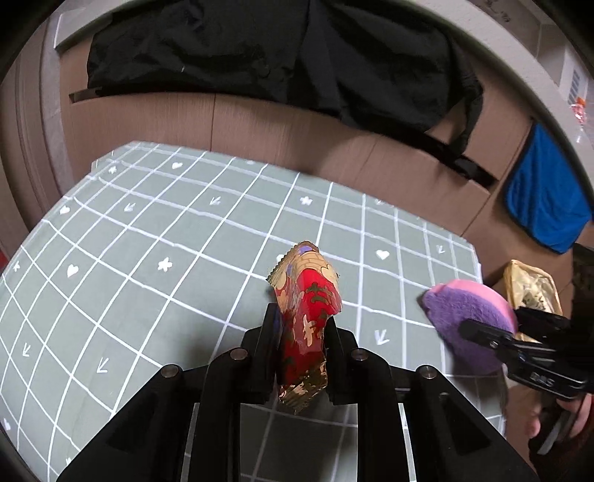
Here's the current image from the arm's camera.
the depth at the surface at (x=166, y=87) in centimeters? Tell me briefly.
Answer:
It's 23.6 cm away.
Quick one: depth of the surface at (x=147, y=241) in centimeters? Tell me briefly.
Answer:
Looks like 17.8 cm.
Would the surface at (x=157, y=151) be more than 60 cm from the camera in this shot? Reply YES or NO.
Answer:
NO.
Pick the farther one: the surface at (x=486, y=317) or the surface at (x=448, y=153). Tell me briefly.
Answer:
The surface at (x=448, y=153) sits farther back.
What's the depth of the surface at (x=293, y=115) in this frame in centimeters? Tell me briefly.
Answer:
About 25.9 cm.
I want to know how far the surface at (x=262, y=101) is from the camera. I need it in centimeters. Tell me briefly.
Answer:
I'd estimate 25.1 cm.
